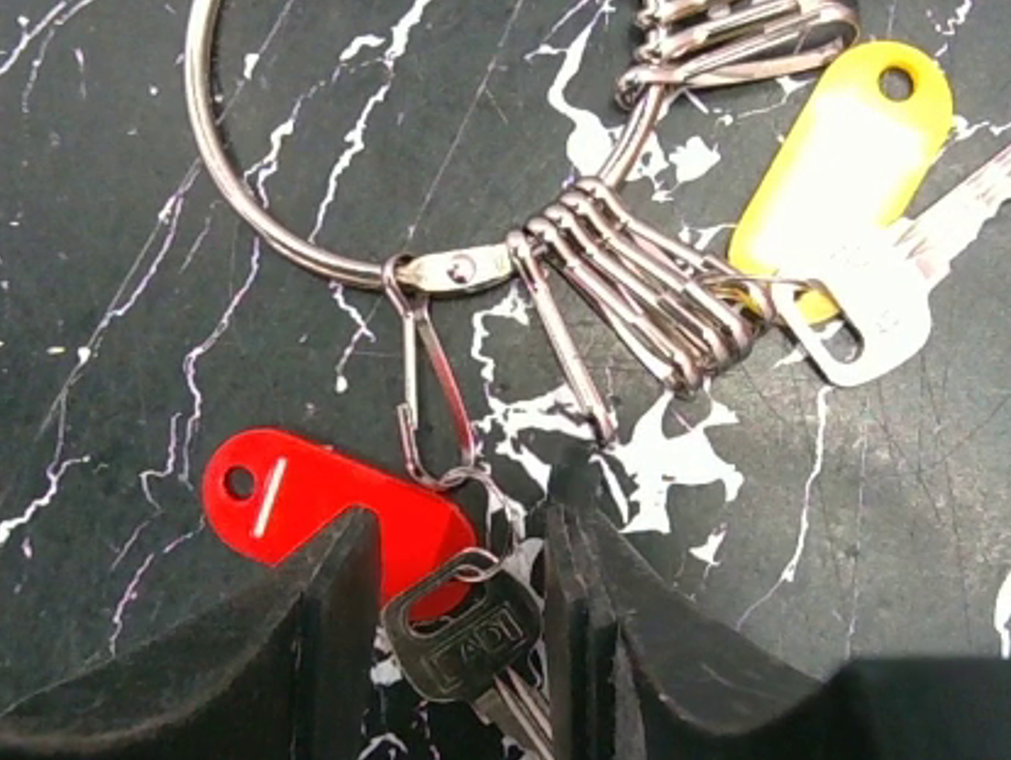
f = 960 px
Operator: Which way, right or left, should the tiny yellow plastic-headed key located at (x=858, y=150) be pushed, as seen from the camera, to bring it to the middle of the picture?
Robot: Left.
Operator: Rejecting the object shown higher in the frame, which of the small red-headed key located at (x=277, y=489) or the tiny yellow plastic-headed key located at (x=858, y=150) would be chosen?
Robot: The small red-headed key.
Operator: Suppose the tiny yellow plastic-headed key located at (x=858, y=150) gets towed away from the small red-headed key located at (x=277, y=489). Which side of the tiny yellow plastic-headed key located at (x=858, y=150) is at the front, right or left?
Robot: Right.
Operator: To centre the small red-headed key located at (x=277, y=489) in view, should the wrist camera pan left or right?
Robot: Left.
